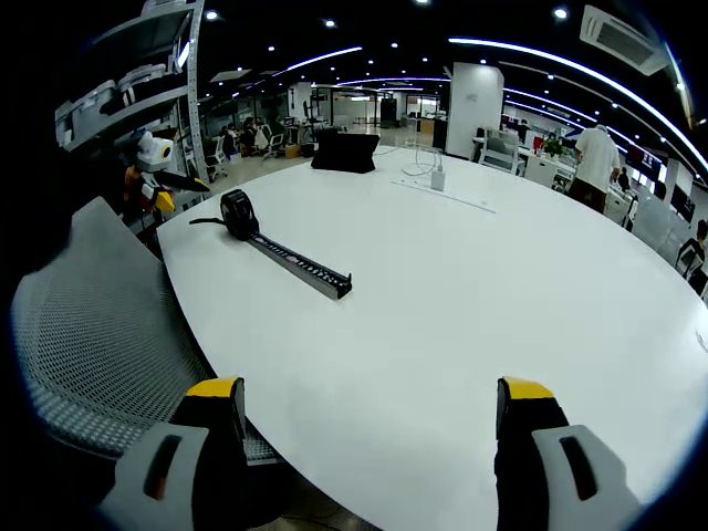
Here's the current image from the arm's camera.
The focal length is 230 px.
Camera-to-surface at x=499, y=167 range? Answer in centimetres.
241.5
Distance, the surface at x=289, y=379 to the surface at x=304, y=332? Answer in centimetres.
5.7
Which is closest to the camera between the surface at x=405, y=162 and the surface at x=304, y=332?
surface at x=304, y=332
